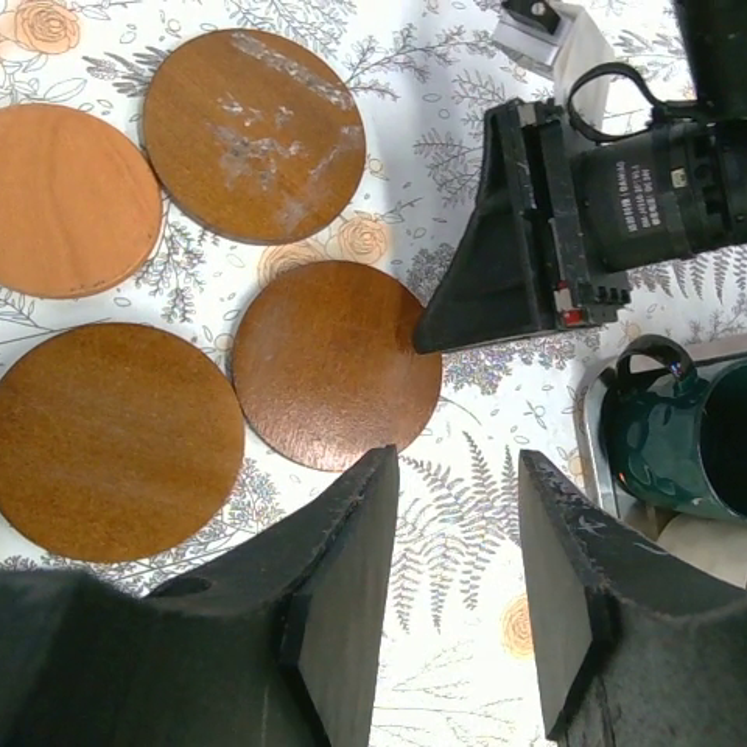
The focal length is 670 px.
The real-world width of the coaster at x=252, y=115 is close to 4.3 inches.
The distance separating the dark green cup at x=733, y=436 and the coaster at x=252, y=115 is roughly 13.1 inches.
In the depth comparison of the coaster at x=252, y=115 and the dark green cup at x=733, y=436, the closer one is the coaster.
